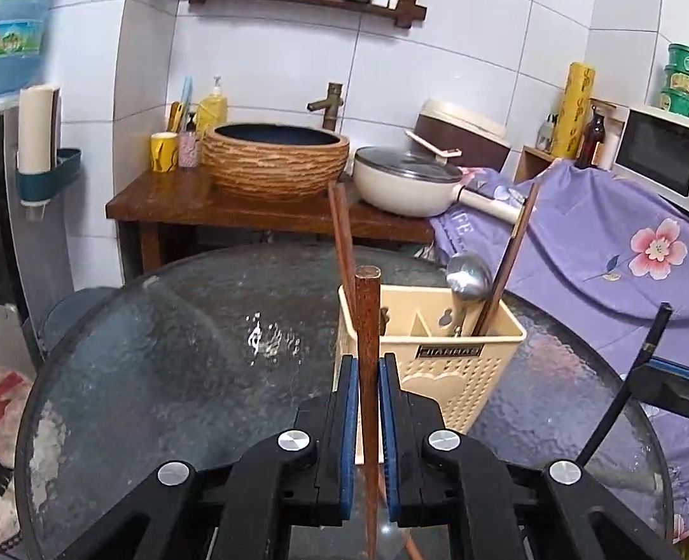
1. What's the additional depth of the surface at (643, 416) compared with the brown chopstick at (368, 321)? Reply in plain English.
The surface at (643, 416) is farther from the camera than the brown chopstick at (368, 321) by 11.6 in.
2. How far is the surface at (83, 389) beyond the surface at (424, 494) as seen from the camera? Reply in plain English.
Relative to the surface at (424, 494), the surface at (83, 389) is further back by 10.9 in.
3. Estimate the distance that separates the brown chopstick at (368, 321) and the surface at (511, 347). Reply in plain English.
The estimated distance from the surface at (511, 347) to the brown chopstick at (368, 321) is 8.3 in.
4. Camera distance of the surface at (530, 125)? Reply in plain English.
Looking through the camera, the surface at (530, 125) is about 49.9 in away.
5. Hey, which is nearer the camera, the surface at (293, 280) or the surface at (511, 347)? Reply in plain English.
Comparing how far the surface at (293, 280) and the surface at (511, 347) are from the camera, the nearer is the surface at (511, 347).
